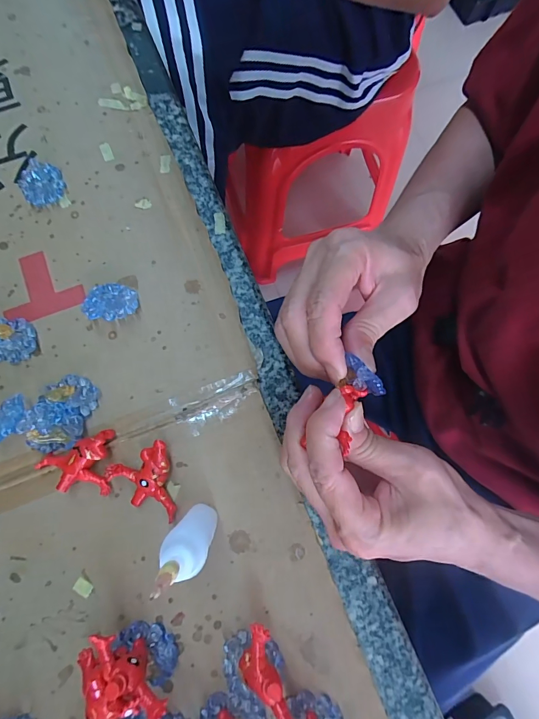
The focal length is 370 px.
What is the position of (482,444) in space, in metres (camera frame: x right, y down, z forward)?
(0.188, 0.075, 0.330)

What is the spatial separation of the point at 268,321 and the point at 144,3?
1.098ft

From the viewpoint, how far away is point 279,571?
0.765ft

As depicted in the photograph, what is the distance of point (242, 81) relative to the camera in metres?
0.469

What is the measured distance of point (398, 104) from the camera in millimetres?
634

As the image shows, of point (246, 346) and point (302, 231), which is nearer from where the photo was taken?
point (246, 346)

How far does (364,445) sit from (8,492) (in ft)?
0.735

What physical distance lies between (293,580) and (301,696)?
0.061m

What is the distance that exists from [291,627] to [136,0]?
513 mm

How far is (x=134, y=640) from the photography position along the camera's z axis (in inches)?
8.63

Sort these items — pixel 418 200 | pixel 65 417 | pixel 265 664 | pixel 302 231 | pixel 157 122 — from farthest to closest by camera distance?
pixel 302 231, pixel 157 122, pixel 418 200, pixel 65 417, pixel 265 664

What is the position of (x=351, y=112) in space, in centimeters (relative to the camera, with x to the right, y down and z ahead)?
(12.4, -37.7, 57.1)

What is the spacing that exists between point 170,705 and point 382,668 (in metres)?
0.127

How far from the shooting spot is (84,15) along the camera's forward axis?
31.8 cm

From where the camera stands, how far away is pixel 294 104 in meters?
0.530

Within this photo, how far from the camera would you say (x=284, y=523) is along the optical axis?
23.9cm

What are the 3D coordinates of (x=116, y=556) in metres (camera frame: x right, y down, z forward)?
(-0.095, 0.122, 0.232)

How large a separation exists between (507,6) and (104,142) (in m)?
1.537

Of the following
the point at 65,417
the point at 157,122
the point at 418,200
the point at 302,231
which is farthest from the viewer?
the point at 302,231

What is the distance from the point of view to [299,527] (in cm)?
23.9

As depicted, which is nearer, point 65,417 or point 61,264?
point 65,417

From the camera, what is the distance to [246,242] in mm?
873

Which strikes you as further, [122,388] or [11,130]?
[11,130]
